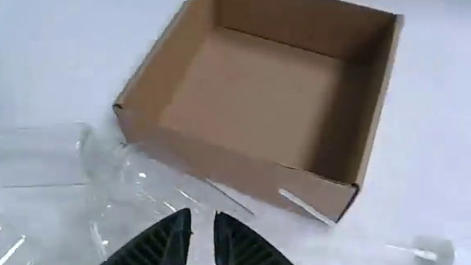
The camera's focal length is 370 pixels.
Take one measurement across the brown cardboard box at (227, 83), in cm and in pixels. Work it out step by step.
Actual span ≈ 18.4 cm
Edge pixels: (144, 62), (378, 121)
Span in pixels = √((378 − 144)² + (121 − 62)²) = 241 px
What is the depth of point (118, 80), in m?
0.363
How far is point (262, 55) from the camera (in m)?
0.384
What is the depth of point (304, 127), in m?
0.330
